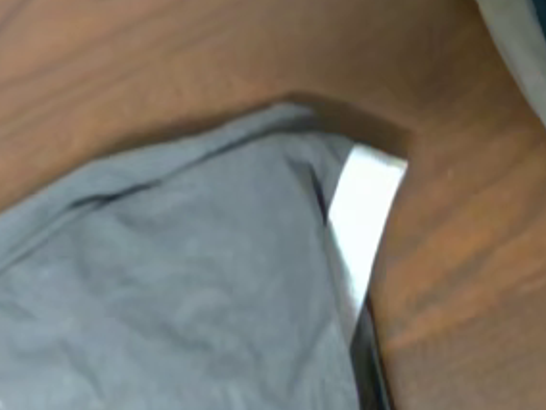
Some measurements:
The distance between the lens and the surface at [202, 129] is 33.3 cm.
The range from the camera to the surface at [454, 314] is 27.3 cm.
The camera sees the surface at [489, 101] at a depth of 28.4 cm.
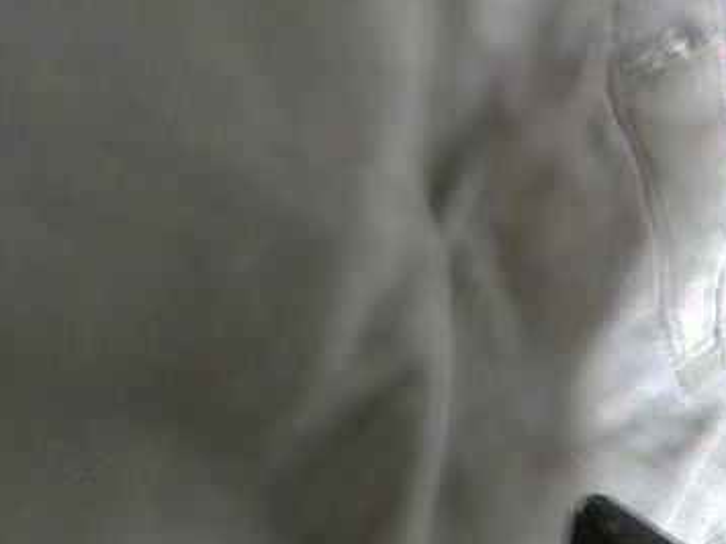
The distance between the lens and the surface at [342, 43] is 8.1 cm.
The range from the camera to the surface at [356, 189] is 8.8 cm.
The camera sees the surface at [573, 326] at a depth of 12.5 cm.
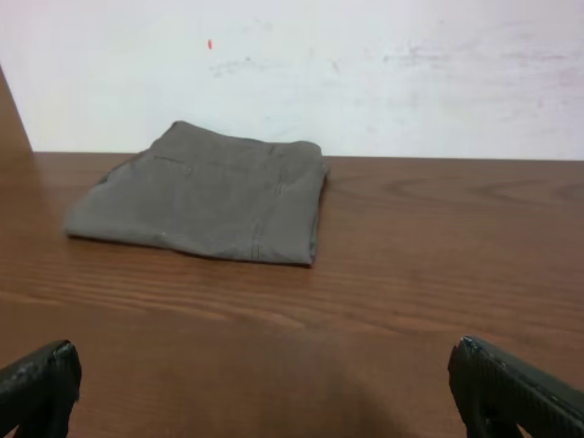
The distance between the lens and the surface at [454, 63] is 53.2 cm.
The range from the camera to the surface at [375, 411] is 26.3 cm.
The camera sees the surface at [116, 202] at a depth of 44.0 cm.
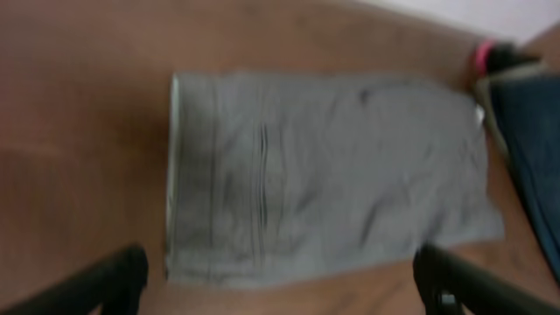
The distance between the lens and the surface at [84, 94] is 30.7 cm.
The range from the camera to the surface at [158, 267] is 27.0 cm.
The camera sees the surface at [384, 185] at a depth of 42.6 cm.
